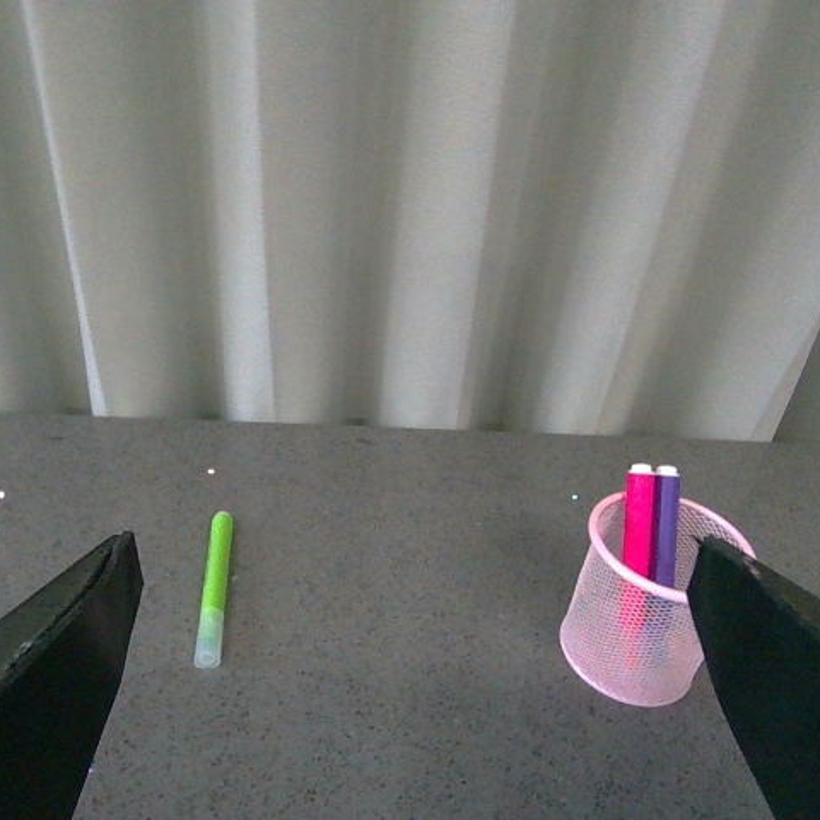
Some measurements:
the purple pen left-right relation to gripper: right
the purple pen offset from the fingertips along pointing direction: 238 mm
